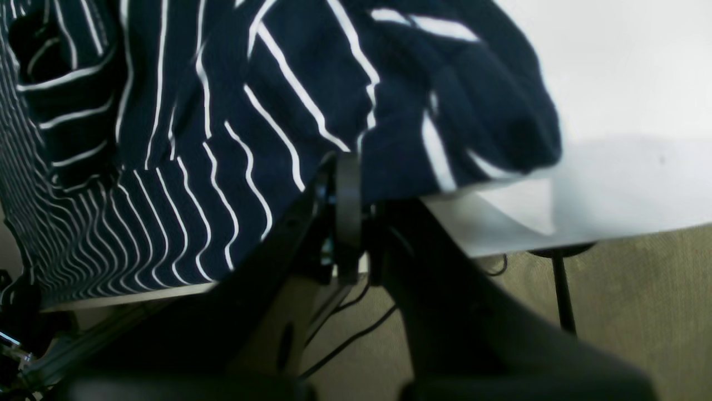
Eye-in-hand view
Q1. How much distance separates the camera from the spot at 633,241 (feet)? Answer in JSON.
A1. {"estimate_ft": 2.3}

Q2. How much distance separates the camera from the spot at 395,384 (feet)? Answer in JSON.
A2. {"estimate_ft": 4.2}

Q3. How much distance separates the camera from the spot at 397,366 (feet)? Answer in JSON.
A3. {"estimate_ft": 4.1}

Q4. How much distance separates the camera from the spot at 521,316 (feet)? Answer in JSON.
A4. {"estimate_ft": 0.2}

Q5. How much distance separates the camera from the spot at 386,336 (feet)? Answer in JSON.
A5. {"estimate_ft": 4.0}

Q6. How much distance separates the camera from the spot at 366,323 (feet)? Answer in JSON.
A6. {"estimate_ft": 4.0}

